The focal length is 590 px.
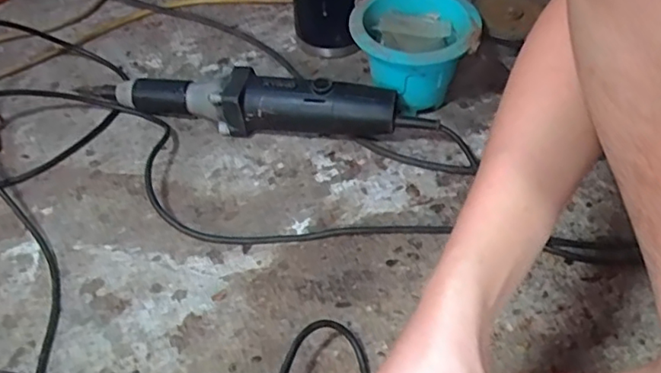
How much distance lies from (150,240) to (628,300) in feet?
1.541

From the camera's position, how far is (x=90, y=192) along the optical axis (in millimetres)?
658

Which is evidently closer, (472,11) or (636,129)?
(636,129)

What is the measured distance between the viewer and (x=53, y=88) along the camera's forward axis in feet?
2.579

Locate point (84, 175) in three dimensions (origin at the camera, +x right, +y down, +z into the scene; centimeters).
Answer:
(-27.8, -1.3, 67.4)

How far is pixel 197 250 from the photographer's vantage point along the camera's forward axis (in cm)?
59.9

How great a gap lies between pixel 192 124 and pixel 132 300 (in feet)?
0.818

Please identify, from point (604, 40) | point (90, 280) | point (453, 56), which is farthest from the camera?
point (453, 56)

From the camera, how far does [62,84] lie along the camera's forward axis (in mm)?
793

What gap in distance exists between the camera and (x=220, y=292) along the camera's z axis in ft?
1.856

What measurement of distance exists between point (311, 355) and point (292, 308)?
0.179ft

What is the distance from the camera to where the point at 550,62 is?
1.125 ft

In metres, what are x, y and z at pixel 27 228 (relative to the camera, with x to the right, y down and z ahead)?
(-0.313, 0.043, 0.614)

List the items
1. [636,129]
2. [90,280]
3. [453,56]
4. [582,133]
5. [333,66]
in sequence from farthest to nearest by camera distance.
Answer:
[333,66], [453,56], [90,280], [582,133], [636,129]

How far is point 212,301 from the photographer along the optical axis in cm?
55.9

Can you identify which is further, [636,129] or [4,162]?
[4,162]

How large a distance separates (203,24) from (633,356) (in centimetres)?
69.8

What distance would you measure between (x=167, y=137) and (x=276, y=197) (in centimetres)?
16.1

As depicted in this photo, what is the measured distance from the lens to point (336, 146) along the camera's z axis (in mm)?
699

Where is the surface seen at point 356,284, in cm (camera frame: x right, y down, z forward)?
(2.4, 9.3, 56.2)

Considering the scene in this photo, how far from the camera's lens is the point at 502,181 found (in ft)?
1.072

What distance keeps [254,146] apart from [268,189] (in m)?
0.078
